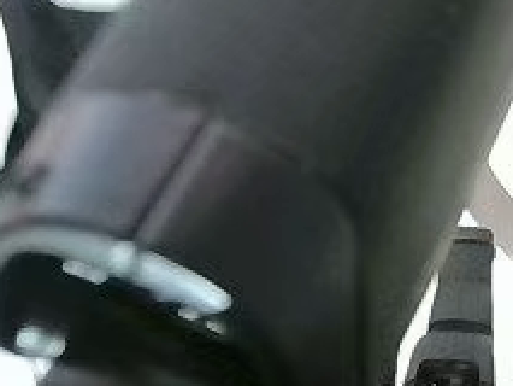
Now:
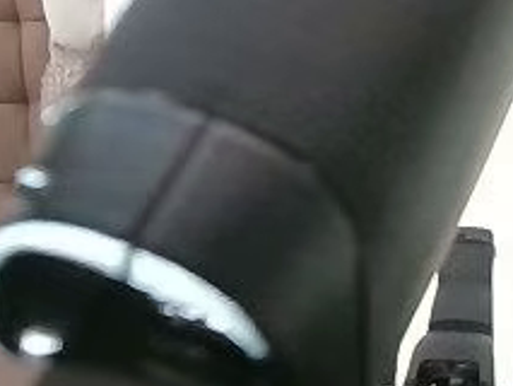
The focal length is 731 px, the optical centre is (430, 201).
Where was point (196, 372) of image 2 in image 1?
on the gripper
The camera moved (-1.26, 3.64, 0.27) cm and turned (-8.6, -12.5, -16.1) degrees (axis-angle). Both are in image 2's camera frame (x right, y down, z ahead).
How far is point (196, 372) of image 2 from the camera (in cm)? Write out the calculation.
In image 1: it moves with the camera, so can't triangulate
Estimated depth ≈ 5.5 cm
